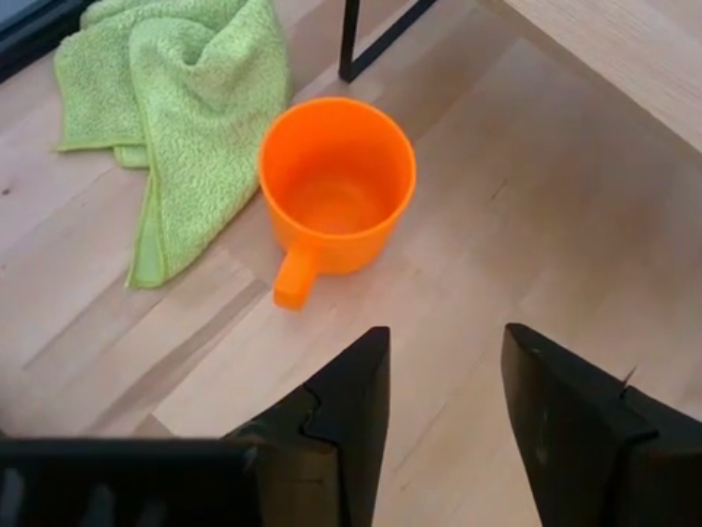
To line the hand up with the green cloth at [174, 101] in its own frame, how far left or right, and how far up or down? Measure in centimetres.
16.0 cm left, then 5.2 cm up
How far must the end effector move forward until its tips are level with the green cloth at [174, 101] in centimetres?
approximately 23.8 cm
